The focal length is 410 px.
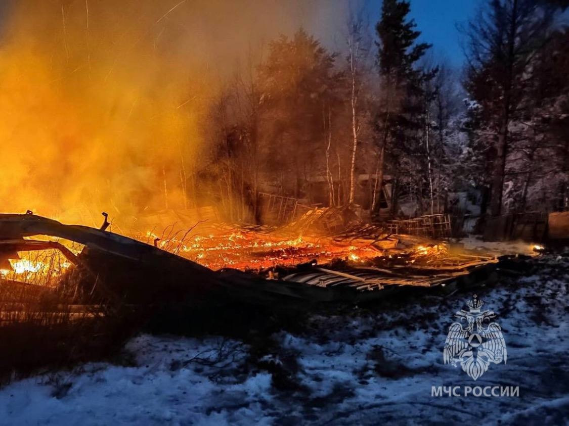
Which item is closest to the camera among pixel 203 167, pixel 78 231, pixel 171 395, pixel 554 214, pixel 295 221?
pixel 171 395

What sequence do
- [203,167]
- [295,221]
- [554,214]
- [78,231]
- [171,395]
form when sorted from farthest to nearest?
[203,167] > [295,221] > [554,214] > [78,231] > [171,395]

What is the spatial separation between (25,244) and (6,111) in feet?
25.8

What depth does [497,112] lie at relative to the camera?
18.3m

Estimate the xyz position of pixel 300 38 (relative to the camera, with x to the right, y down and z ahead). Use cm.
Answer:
(94, -1009, 2375)

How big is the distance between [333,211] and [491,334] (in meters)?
10.2

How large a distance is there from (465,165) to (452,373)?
2808cm

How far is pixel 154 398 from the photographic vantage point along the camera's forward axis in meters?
3.72

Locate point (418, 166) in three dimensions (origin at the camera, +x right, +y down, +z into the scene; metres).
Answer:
(8.80, -3.07, 27.05)

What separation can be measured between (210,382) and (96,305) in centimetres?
165

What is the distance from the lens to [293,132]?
2389cm

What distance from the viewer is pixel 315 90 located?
2367 centimetres

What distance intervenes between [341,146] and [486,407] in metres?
21.7

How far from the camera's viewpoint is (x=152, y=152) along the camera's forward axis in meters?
18.9

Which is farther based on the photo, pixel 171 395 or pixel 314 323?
pixel 314 323

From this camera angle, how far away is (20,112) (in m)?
11.5

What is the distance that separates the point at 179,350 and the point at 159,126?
14456mm

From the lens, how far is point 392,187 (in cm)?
2758

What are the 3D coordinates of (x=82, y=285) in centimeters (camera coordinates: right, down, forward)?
(-243, 87, 493)

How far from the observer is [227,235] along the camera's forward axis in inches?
528

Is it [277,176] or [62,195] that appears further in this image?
[277,176]

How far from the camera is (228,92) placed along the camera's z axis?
21500mm
